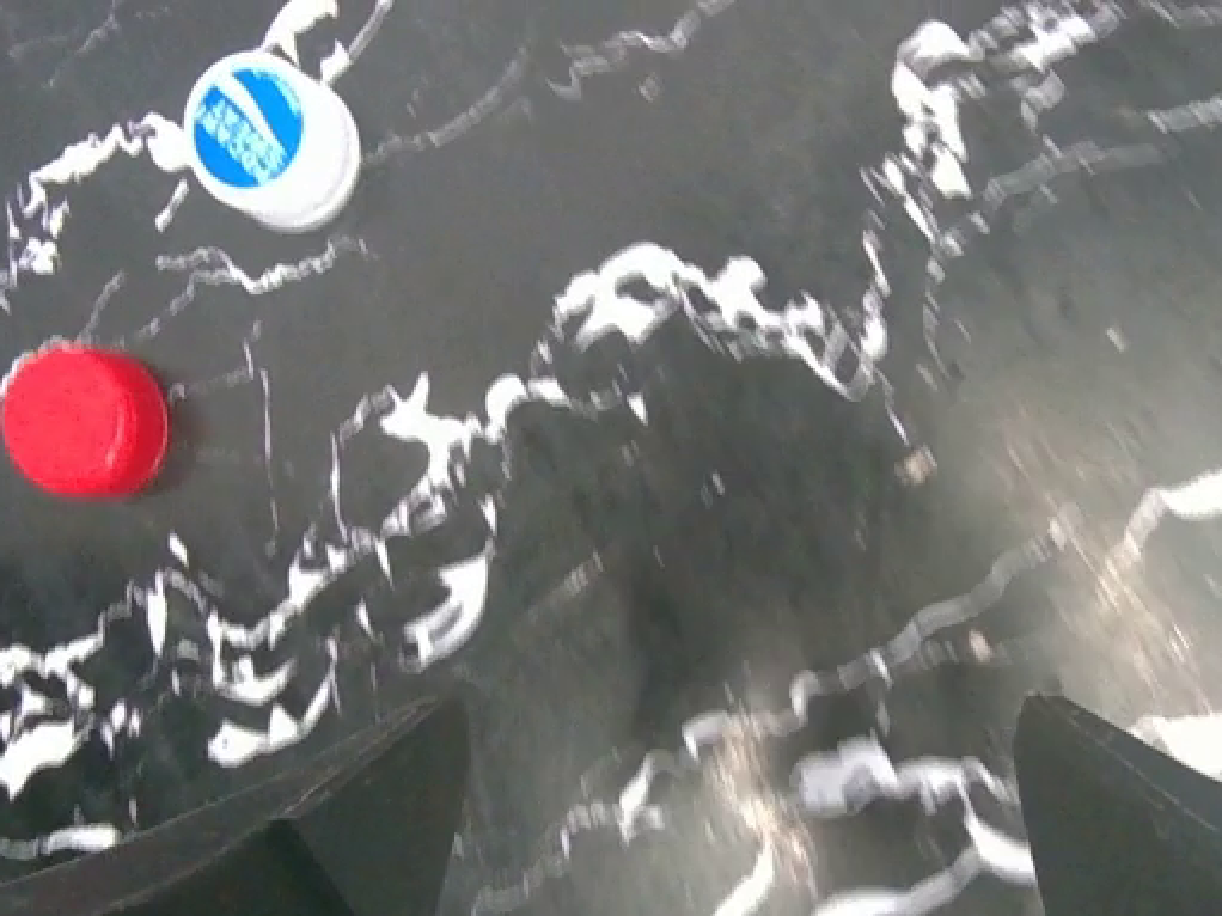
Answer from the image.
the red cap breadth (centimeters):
3
